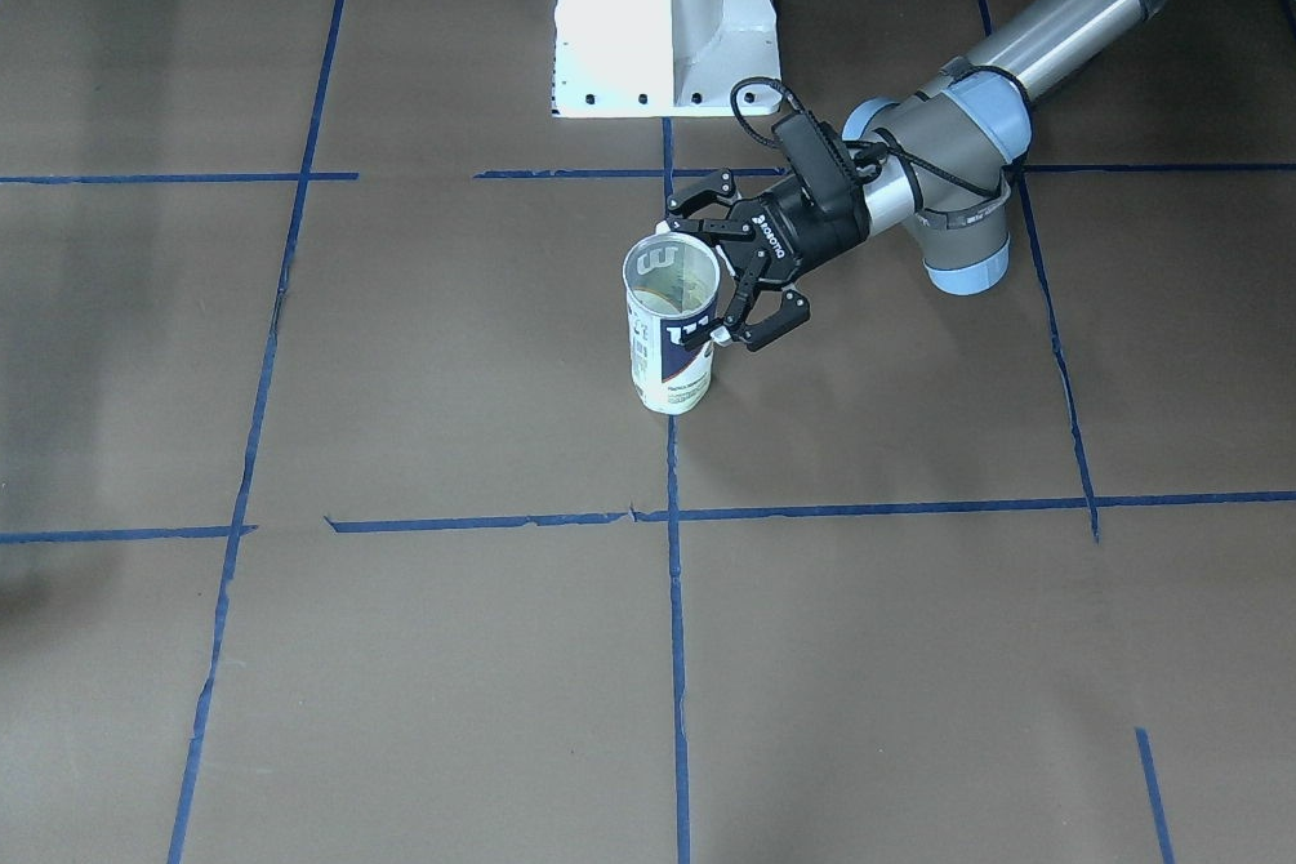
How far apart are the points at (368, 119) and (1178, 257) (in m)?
0.920
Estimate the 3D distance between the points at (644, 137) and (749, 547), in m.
0.493
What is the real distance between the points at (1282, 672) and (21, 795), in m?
1.075
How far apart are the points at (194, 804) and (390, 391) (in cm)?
38.4
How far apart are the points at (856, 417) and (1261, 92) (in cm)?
68.3
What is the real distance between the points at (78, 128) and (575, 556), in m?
0.752
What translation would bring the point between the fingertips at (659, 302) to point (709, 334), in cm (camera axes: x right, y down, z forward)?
4.1, 2.8, -1.8
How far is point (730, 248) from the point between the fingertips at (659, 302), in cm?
7.2
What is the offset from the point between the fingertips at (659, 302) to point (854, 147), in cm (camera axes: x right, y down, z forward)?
15.5, -11.9, -2.3
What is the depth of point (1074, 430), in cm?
89.0
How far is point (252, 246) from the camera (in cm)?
93.3
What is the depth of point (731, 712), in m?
0.764
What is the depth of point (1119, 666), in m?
0.793
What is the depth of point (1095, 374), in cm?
91.7
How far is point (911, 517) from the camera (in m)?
0.845
